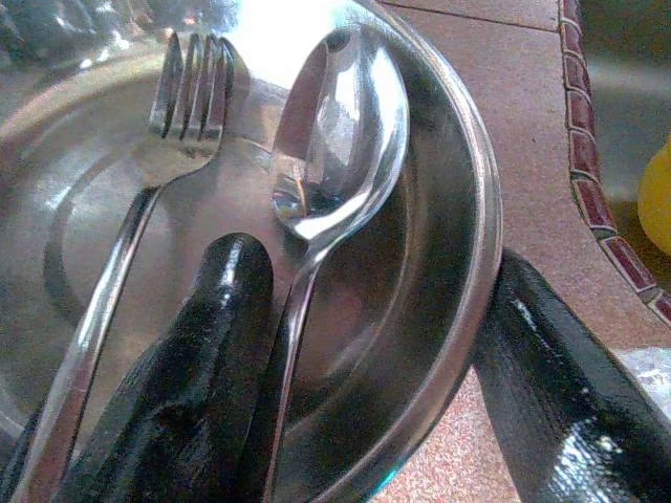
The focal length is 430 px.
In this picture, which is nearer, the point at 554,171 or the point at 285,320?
the point at 285,320

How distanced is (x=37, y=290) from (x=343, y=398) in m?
0.09

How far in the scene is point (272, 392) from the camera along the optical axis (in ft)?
0.26

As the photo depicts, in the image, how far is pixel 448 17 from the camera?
17.8 centimetres

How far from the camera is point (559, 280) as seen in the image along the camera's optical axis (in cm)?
12.4

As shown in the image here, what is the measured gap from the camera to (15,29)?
5.32 inches

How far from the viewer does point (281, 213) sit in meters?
0.11

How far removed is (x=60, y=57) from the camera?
0.461 feet

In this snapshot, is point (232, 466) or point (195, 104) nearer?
point (232, 466)

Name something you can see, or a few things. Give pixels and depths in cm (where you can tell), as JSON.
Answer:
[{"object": "fork", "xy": [157, 178], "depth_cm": 13.1}, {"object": "spoon", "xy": [336, 135], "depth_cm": 11.1}, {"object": "bowl", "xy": [420, 315]}]

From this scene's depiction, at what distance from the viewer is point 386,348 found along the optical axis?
0.10 meters

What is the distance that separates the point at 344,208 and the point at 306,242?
16 mm

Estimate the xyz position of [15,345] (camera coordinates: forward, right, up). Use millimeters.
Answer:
(107, -82, -23)

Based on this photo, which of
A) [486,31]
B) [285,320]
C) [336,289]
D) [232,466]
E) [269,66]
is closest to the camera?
[232,466]

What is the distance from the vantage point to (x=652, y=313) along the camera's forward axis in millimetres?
121

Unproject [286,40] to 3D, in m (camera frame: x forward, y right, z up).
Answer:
(0.133, -0.016, 0.067)

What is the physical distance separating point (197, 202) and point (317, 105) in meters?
0.05

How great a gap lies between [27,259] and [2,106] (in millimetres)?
54
